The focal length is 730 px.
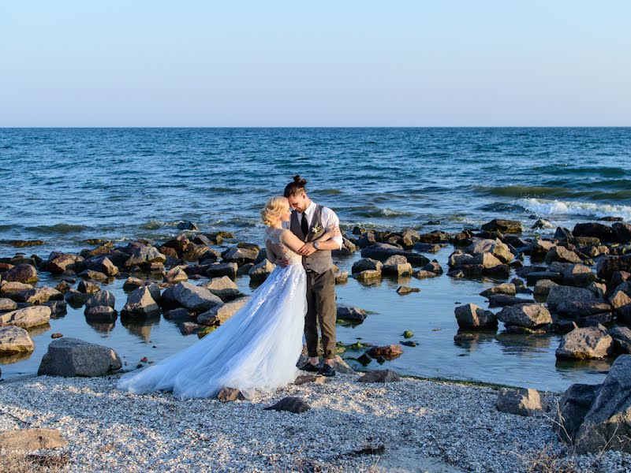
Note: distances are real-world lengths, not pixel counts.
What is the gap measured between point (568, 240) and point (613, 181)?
1566cm

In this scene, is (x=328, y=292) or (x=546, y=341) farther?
(x=546, y=341)

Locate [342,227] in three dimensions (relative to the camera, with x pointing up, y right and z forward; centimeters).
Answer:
(31, 93, 2486)

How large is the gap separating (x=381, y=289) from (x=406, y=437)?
27.6 feet

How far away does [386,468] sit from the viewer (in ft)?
19.1

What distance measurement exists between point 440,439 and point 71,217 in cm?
2288

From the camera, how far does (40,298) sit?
550 inches

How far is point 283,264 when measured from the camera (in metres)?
8.59

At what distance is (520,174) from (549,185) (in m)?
5.40

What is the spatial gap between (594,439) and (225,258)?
43.1 feet

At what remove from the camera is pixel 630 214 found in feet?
86.0

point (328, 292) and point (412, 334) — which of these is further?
point (412, 334)

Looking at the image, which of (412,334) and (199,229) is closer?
(412,334)

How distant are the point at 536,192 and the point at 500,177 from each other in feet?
21.2

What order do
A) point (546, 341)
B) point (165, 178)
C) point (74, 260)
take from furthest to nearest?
point (165, 178)
point (74, 260)
point (546, 341)

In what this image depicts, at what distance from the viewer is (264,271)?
16.1 metres

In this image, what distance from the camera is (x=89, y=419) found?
22.9 feet

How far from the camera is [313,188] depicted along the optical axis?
36.1 metres

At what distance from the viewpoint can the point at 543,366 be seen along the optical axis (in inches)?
387

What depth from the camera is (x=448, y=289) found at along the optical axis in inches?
587

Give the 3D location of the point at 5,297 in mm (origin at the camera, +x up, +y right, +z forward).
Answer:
(-1191, -6031, 14139)

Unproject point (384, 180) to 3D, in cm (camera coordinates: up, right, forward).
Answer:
(309, 378, 3975)

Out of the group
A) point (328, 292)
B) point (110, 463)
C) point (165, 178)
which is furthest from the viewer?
point (165, 178)
